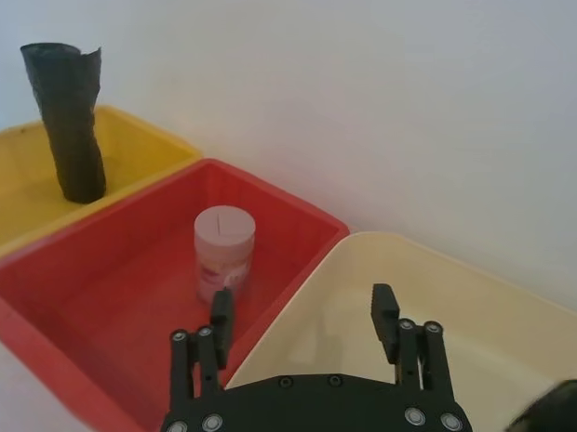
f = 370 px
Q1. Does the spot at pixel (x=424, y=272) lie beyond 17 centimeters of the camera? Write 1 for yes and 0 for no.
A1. 1

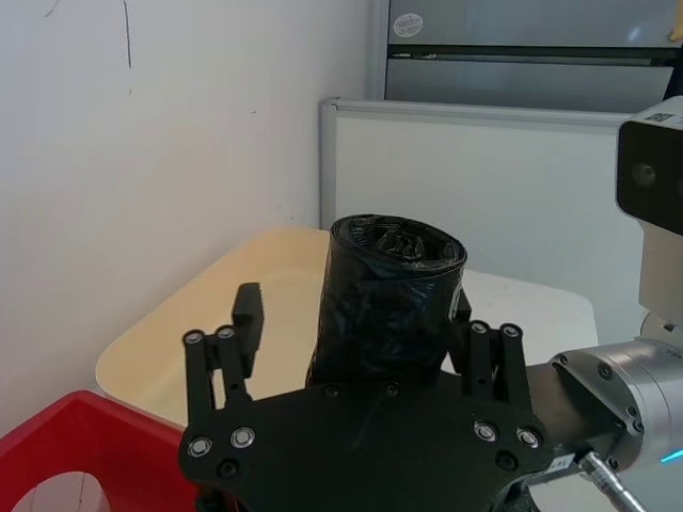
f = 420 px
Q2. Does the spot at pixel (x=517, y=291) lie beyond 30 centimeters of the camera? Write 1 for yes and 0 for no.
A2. 1

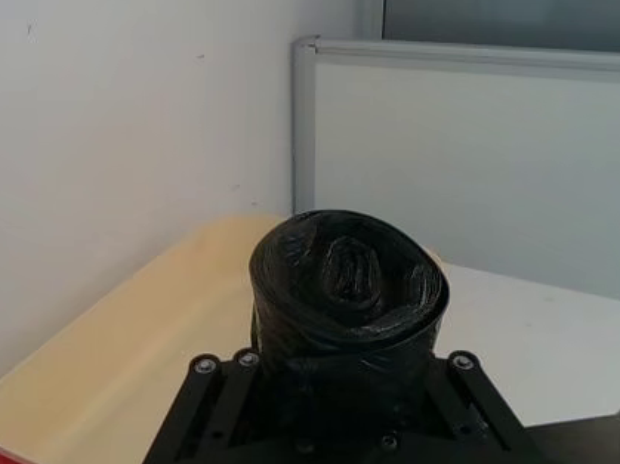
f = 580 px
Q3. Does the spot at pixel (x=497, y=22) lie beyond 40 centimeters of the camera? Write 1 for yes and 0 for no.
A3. 1

